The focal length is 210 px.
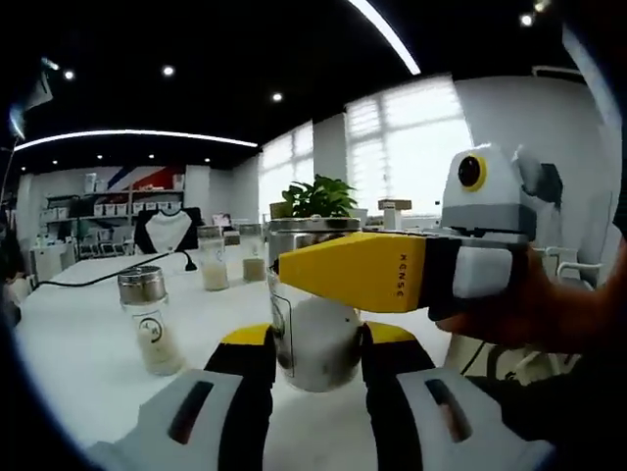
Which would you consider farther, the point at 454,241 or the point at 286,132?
the point at 286,132

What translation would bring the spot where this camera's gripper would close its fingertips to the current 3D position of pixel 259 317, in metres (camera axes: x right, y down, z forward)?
(-0.077, 0.059, 0.120)

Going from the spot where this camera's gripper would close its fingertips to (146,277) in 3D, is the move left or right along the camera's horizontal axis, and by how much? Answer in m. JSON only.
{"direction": "left", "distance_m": 0.125}

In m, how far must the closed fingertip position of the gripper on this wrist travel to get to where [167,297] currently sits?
0.12

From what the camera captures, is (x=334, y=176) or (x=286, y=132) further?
(x=286, y=132)

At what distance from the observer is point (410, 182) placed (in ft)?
7.24

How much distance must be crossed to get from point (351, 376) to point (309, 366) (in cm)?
2.7

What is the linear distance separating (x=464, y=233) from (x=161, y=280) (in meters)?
0.23

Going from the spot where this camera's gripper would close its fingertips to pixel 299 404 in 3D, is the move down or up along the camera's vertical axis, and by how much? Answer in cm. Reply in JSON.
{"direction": "down", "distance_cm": 6.4}

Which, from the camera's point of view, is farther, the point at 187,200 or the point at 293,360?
the point at 187,200

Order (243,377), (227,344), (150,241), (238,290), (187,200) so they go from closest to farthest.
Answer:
1. (243,377)
2. (227,344)
3. (238,290)
4. (150,241)
5. (187,200)

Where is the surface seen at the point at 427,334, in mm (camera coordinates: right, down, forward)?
(113, 106, 177)

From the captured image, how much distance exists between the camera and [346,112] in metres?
2.69

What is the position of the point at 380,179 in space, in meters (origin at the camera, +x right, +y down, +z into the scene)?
(0.766, -0.685, 2.461)

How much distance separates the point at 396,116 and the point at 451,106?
0.75 m

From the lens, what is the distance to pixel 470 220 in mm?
113

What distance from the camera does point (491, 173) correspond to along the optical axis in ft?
0.30

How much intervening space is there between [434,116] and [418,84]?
0.52 meters

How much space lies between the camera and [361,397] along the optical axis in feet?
0.35

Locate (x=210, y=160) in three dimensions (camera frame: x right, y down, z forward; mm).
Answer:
(-2857, -1895, 4573)

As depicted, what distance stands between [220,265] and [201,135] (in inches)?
147.23

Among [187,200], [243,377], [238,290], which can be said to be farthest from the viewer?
[187,200]

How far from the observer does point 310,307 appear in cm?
7.8

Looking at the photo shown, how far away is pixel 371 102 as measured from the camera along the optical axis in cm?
238.9

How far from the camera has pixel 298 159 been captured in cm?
343.5

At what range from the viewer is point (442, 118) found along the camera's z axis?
5.963 feet

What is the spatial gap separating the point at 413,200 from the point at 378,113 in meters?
1.28
